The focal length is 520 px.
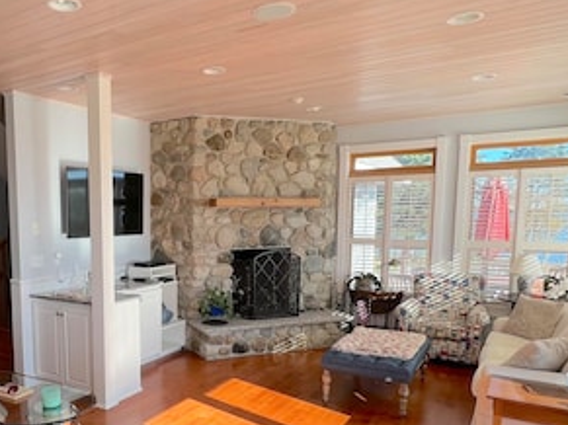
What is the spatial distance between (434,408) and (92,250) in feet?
9.88

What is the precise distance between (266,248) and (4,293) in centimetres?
328

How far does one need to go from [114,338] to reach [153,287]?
1.11m

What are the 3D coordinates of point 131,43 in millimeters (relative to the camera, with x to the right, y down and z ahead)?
(-932, -1005, 3150)

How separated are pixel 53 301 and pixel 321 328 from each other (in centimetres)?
318

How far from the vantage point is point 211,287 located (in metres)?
5.91

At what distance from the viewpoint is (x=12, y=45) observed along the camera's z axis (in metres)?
2.96

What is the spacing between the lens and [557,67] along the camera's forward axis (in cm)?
459

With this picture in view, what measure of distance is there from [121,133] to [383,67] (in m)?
2.72

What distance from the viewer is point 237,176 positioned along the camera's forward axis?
6113mm

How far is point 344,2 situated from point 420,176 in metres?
4.17

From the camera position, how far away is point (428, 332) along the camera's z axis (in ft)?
19.1

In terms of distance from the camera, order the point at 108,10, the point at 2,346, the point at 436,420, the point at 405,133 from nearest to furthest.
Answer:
the point at 108,10 → the point at 436,420 → the point at 2,346 → the point at 405,133

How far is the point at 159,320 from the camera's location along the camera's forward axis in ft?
17.1

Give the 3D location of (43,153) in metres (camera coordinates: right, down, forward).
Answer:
(-2.13, -0.54, 4.36)

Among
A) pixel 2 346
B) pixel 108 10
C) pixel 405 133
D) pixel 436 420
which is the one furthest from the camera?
pixel 405 133

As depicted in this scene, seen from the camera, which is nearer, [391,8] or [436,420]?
[391,8]

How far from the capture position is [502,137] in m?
6.45

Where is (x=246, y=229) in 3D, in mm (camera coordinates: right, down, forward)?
(-486, 216, 6273)

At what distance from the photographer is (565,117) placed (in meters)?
6.25

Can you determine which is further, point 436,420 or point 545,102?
point 545,102

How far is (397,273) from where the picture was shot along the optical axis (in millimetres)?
6781
